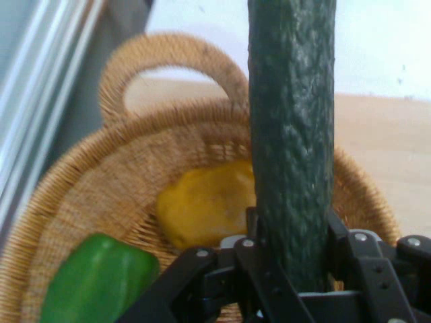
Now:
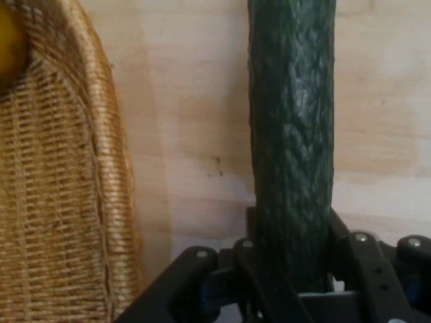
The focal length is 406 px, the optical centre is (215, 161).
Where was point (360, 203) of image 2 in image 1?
out of view
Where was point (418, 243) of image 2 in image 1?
on the gripper
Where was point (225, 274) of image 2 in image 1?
moved
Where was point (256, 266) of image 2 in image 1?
on the gripper
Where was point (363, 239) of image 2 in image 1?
on the gripper
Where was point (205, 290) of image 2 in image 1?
moved
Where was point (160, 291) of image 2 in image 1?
on the gripper
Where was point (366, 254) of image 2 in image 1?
on the gripper
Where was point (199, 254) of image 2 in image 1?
on the gripper
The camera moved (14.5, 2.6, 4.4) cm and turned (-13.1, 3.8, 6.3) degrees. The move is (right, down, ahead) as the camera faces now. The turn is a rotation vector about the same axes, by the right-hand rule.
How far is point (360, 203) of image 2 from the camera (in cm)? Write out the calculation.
In image 1: out of view, so can't triangulate
Estimated depth ≈ 22.9 cm
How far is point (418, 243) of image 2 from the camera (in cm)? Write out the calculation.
In image 1: it moves with the camera, so can't triangulate
Estimated depth ≈ 14.1 cm
